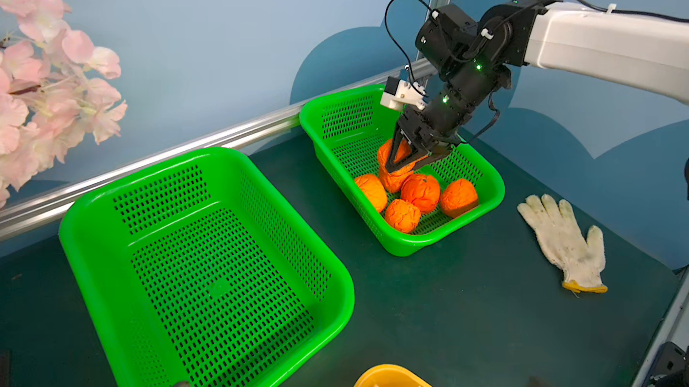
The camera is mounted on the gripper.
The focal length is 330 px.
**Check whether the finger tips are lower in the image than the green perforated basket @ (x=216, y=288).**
yes

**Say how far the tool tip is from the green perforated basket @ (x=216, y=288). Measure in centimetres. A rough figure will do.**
45

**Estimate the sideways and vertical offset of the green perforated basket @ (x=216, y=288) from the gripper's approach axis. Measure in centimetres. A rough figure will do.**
left: 21 and down: 24

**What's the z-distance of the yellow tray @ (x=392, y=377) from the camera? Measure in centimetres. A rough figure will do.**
40

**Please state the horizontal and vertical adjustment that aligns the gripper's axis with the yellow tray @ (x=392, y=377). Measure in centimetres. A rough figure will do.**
right: 4 and down: 27

